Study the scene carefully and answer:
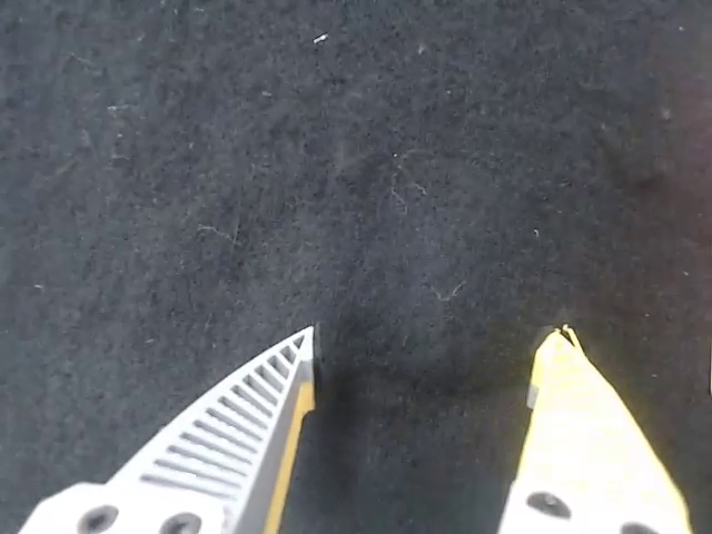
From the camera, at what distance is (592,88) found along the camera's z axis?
14.4 centimetres

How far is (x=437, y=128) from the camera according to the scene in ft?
0.467

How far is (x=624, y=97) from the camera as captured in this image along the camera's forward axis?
0.144 m

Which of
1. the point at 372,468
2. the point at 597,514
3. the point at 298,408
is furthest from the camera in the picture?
the point at 372,468

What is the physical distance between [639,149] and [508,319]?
6.1 centimetres

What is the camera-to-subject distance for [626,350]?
135 millimetres

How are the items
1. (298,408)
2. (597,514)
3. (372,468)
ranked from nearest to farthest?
(597,514) → (298,408) → (372,468)

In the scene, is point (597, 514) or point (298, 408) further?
point (298, 408)

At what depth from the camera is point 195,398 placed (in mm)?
132

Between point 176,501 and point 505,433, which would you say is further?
point 505,433

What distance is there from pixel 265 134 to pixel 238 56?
0.080 feet

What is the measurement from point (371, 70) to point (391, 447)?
103mm

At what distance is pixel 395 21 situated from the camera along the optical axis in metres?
0.147

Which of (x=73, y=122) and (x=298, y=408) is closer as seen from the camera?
(x=298, y=408)

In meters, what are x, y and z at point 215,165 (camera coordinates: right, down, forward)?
(-0.036, -0.026, 0.140)

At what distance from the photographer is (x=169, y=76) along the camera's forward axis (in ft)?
0.471

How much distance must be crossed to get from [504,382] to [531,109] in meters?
0.076

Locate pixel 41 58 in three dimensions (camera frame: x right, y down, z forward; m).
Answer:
(-0.086, -0.058, 0.144)

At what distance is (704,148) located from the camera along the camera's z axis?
0.466ft

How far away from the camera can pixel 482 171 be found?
0.141 meters

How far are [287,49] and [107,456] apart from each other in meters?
0.120

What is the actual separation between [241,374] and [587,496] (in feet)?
0.217

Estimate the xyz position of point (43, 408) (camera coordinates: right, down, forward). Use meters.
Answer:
(-0.078, 0.039, 0.132)
